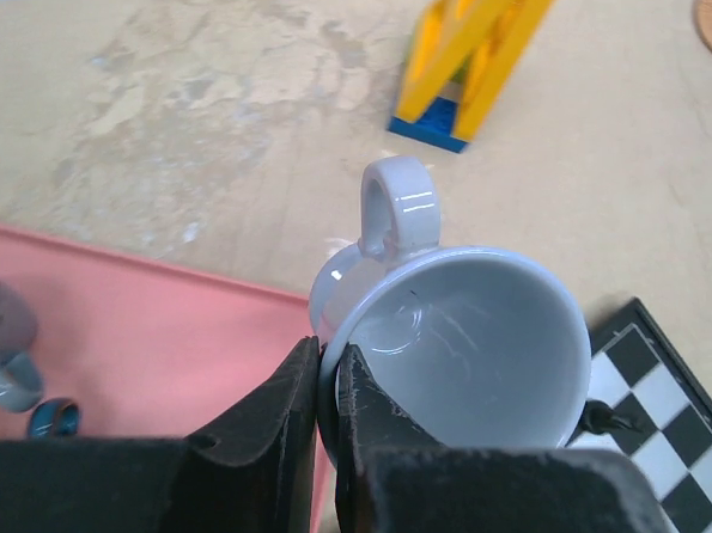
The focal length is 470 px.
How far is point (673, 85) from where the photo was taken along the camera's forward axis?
438 mm

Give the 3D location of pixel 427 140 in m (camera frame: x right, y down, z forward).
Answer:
(0.058, -0.101, 0.376)

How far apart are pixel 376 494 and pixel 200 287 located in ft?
1.020

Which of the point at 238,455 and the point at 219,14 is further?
the point at 219,14

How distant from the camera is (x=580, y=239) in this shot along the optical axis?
1.267 ft

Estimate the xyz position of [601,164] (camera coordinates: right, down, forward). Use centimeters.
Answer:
(21.4, -8.9, 40.6)

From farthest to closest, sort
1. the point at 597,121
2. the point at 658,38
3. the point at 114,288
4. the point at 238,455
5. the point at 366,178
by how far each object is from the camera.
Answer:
the point at 658,38 → the point at 597,121 → the point at 114,288 → the point at 366,178 → the point at 238,455

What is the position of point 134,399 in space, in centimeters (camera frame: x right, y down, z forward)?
(-14.5, 8.7, 30.1)

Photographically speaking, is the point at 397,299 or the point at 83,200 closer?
the point at 397,299

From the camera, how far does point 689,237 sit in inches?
15.95

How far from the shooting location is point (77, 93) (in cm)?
34.2

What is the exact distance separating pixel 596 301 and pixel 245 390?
0.282 m

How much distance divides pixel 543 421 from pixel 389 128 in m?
0.276

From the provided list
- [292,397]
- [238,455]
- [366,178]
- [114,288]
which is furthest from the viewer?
[114,288]

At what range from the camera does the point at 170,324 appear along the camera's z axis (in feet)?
1.031

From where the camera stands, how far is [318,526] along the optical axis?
5.3 cm

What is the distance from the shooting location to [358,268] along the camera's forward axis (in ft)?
0.515

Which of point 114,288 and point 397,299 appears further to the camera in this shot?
point 114,288

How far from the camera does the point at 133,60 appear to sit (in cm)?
35.5

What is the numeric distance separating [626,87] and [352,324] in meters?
0.435

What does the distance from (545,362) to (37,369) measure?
279 millimetres

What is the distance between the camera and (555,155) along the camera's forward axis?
0.399 metres

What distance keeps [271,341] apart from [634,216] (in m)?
0.323
